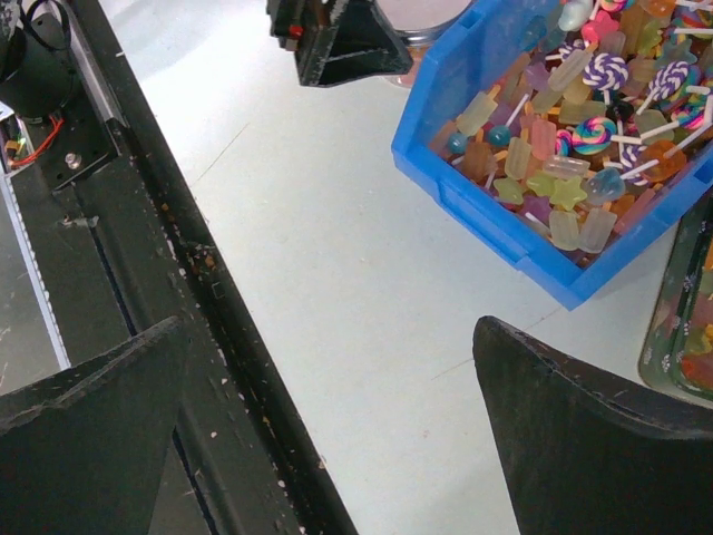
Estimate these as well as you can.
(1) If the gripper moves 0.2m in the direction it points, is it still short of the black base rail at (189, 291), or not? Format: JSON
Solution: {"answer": false}
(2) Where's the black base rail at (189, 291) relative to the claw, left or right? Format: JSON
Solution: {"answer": "left"}
